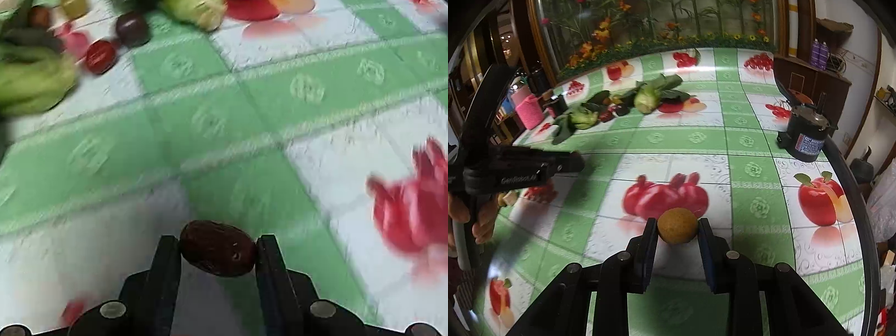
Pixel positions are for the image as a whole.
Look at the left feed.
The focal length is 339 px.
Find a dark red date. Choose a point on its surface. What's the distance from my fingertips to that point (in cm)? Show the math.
Where the fingertips would meet: at (216, 246), depth ~ 13.1 cm
Dark red date: at (217, 257), depth ~ 11.3 cm
Ahead = object depth - fingertip depth = 11.3 - 13.1 = -1.8 cm
Right of the fingertips ~ 0.0 cm
Down from the fingertips ~ -0.1 cm
Total distance = sqrt(ahead**2 + right**2 + down**2) = sqrt((-1.8)**2 + 0.0**2 + (-0.1)**2) = 1.8 cm
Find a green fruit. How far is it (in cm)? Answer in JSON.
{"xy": [75, 4], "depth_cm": 23.2}
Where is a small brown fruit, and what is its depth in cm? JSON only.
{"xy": [40, 15], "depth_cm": 22.3}
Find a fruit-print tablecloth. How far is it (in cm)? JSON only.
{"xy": [288, 84], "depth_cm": 20.7}
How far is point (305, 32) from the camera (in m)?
0.238
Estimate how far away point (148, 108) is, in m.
0.193
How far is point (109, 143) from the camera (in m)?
0.179
